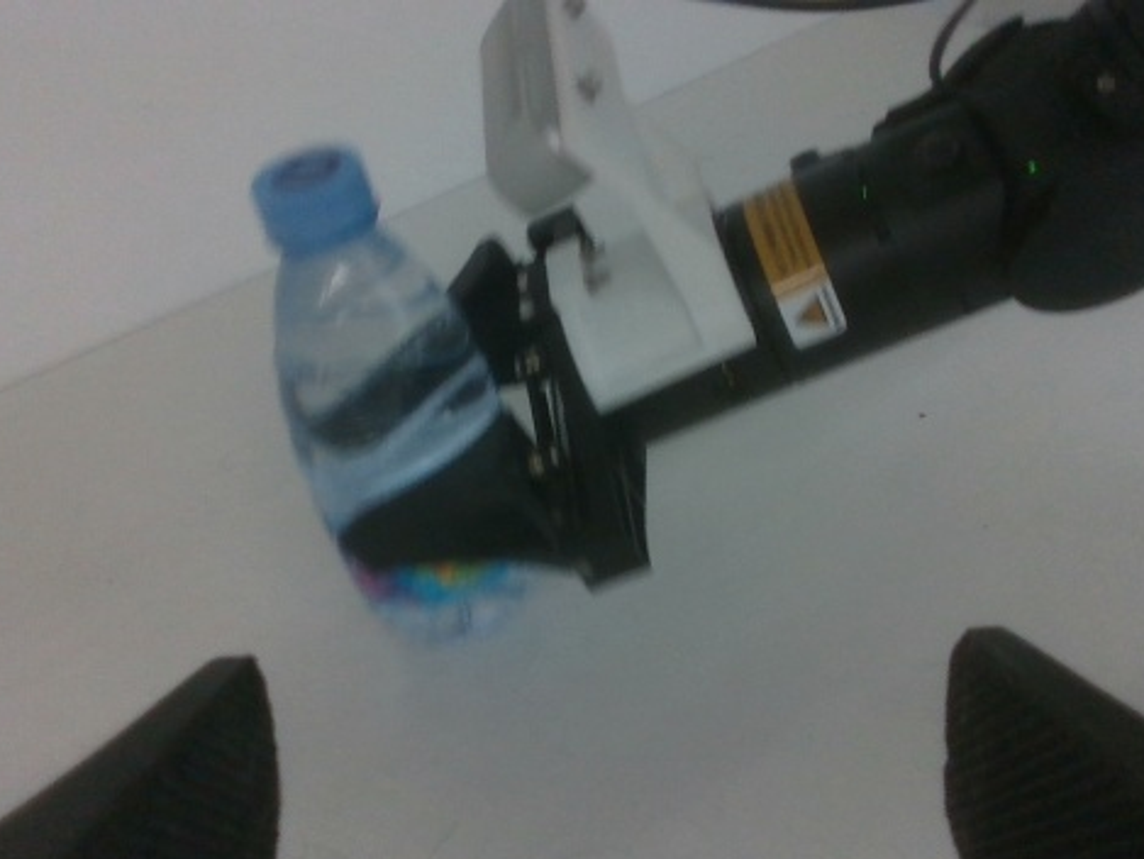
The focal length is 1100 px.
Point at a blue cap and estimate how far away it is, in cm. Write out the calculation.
Location: (311, 191)
Endpoints: (261, 219), (366, 180)
Span in the image = √((366 − 261)² + (219 − 180)²) = 112 px
Actual span ≈ 2.9 cm
Distance = focal length × actual span ÷ span in the image = 1100 × 2.9 ÷ 112 = 28.5 cm
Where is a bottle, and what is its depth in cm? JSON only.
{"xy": [386, 389], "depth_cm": 28.9}
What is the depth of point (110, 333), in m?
0.60
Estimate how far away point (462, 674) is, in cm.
40.2
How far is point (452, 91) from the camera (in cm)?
65.7
